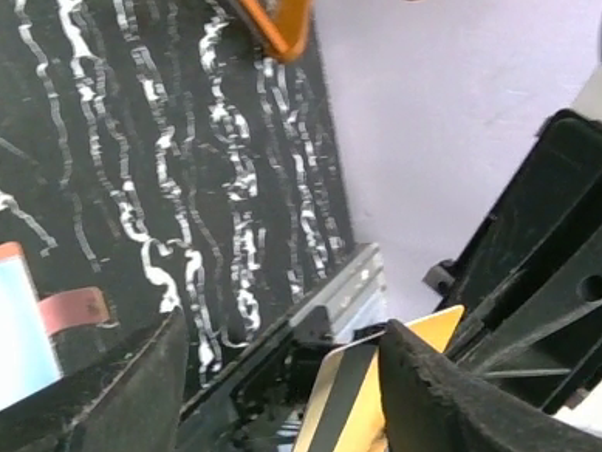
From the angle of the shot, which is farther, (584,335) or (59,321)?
(59,321)

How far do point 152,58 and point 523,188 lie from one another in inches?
13.27

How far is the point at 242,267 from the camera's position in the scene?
0.558 metres

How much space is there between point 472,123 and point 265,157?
289 millimetres

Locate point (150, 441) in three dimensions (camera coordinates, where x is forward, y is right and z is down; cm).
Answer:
(10.3, -2.6, 3.7)

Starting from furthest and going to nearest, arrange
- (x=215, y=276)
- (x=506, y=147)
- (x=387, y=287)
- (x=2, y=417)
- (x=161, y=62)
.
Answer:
(x=387, y=287)
(x=506, y=147)
(x=215, y=276)
(x=161, y=62)
(x=2, y=417)

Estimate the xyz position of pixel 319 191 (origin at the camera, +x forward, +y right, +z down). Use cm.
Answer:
(71.8, 2.1, -4.1)

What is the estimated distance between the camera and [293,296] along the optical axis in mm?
640

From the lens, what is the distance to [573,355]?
216mm

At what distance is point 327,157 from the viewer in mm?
744

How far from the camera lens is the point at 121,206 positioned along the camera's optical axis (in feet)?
1.390

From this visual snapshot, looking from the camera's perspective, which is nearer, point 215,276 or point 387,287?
point 215,276

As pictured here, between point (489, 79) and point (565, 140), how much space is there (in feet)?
1.830

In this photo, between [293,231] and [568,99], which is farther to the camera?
[568,99]

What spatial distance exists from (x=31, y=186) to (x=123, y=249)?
0.084 metres

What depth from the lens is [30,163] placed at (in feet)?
1.171

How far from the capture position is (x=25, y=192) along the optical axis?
1.158ft

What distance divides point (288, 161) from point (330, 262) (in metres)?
0.146

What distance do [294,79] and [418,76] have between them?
0.173 metres

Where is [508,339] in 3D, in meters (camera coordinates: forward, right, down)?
(0.197, 0.067, 0.037)

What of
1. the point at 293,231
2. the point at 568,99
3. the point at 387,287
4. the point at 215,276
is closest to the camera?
the point at 215,276

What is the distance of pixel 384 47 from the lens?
765 mm

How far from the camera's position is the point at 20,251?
34.5cm
